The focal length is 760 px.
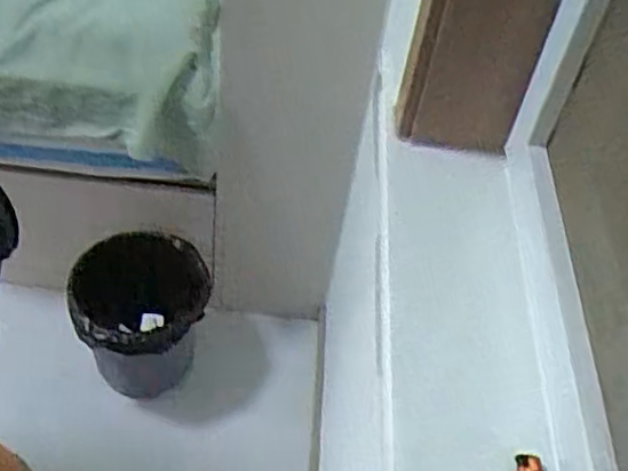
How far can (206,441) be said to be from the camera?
1571 millimetres

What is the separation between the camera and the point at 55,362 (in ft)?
5.174

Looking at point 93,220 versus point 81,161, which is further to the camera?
point 93,220

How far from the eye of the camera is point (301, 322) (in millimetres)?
1723

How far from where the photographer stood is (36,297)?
160.1 cm

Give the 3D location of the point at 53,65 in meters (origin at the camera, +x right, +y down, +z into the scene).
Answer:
(-0.423, -0.275, 1.231)

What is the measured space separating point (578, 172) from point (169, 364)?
901 mm

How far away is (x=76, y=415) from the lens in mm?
1585

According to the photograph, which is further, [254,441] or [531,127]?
[254,441]

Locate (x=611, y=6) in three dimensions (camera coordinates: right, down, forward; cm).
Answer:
(22.7, -17.5, 58.6)

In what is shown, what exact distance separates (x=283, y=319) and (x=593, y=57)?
3.849 ft

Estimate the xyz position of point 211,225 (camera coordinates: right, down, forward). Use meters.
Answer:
(-0.203, -0.019, 1.504)

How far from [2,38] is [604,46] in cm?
97.8

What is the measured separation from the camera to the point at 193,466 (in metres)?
1.558

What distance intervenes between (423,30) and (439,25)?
0.107 feet

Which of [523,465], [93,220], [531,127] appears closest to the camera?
[523,465]

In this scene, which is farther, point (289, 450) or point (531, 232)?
point (289, 450)

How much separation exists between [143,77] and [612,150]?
75.8 cm

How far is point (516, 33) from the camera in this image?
0.717 metres

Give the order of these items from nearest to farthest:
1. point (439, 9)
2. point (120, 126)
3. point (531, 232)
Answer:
point (439, 9), point (531, 232), point (120, 126)

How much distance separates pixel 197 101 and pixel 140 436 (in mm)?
720

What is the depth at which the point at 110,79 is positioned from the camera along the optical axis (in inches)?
48.10

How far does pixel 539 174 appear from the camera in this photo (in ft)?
2.736
